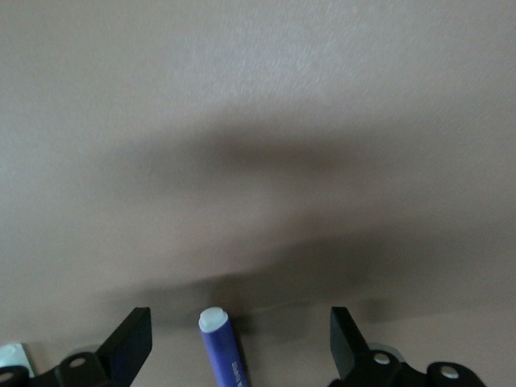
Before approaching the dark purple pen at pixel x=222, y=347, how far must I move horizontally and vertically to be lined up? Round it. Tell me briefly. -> Shift it 1 cm left and 1 cm down.
